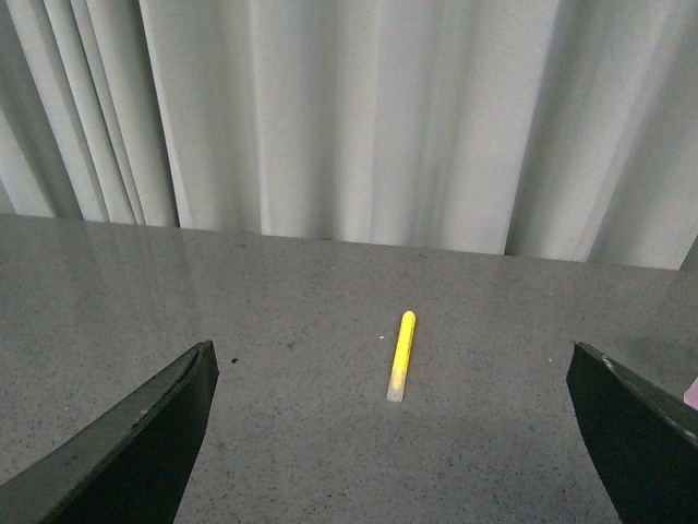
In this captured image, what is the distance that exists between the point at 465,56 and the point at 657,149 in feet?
1.03

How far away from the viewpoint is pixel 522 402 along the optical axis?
0.43 m

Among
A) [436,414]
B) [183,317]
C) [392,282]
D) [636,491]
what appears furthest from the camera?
[392,282]

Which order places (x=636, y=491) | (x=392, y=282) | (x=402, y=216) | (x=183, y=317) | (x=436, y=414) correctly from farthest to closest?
(x=402, y=216) → (x=392, y=282) → (x=183, y=317) → (x=436, y=414) → (x=636, y=491)

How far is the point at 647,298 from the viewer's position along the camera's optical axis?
597mm

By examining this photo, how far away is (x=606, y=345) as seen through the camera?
1.669 ft

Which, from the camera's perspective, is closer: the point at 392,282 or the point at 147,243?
the point at 392,282

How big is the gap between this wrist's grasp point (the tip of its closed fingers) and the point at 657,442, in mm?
53

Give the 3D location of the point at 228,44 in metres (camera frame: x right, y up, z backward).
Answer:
(-0.158, 0.294, -0.567)

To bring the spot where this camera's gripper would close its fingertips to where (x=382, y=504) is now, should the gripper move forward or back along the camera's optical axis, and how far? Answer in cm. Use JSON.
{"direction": "forward", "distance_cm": 23.3}

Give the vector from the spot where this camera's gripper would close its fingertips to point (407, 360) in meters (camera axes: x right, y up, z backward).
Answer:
(0.054, -0.078, -0.365)

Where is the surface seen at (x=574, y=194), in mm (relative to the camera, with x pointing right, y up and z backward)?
(325, 106, -624)

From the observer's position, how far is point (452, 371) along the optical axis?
462 mm

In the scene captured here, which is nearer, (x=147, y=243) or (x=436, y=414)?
(x=436, y=414)

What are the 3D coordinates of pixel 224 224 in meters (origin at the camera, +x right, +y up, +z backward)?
(-0.209, 0.074, -0.729)

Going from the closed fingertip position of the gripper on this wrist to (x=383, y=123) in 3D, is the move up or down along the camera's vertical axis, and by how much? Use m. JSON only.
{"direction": "up", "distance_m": 0.213}

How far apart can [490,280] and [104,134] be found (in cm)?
60.7

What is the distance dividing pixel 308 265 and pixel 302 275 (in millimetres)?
26

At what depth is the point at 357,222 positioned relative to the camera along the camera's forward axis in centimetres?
67.5

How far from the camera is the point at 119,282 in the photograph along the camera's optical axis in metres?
0.59

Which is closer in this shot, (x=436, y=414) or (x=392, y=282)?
(x=436, y=414)

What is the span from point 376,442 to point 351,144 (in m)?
0.40

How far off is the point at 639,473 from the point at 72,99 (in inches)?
30.00

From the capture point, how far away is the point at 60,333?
1.625ft

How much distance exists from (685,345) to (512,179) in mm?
293

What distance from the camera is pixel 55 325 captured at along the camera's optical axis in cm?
50.6

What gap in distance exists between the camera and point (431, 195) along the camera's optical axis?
67.3 centimetres
